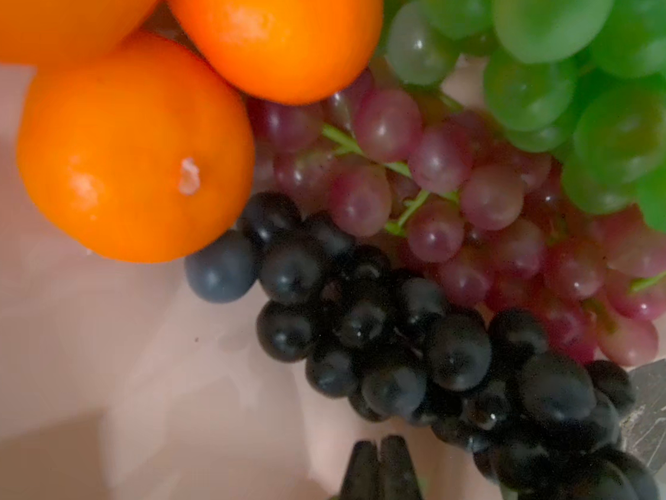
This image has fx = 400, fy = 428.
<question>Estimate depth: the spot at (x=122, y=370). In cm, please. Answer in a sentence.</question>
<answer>Relative to the camera, the spot at (x=122, y=370) sits at a depth of 11.2 centimeters.</answer>
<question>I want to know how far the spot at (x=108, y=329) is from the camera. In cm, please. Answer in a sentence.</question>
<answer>Seen from the camera, the spot at (x=108, y=329) lies at a depth of 10.7 centimeters.</answer>
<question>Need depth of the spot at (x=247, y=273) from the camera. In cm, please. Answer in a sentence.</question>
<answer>From the viewpoint of this photo, the spot at (x=247, y=273) is 10.5 centimeters away.</answer>
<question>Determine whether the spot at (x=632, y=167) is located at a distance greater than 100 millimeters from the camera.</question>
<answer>no</answer>
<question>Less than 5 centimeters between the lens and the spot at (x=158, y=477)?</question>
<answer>no</answer>
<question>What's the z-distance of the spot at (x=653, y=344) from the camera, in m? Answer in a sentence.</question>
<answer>From the viewpoint of this photo, the spot at (x=653, y=344) is 0.117 meters away.</answer>
